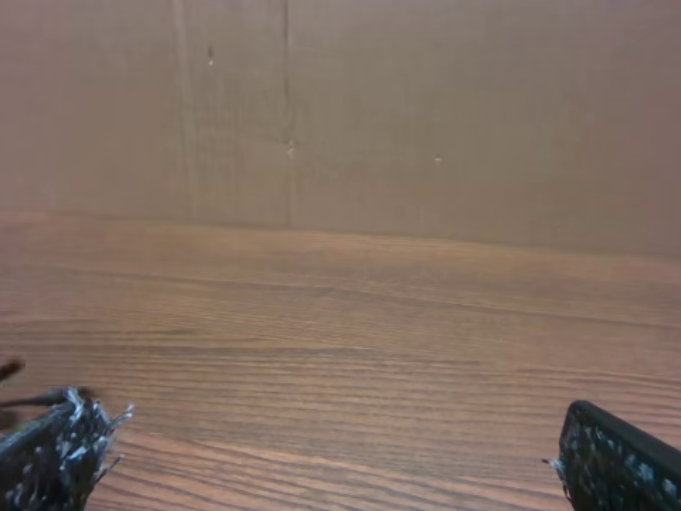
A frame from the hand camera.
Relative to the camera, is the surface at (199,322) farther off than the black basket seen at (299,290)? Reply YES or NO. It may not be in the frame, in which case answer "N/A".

N/A

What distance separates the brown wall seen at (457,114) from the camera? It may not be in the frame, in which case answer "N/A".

56 cm.

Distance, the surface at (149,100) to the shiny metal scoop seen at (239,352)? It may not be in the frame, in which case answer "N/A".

N/A

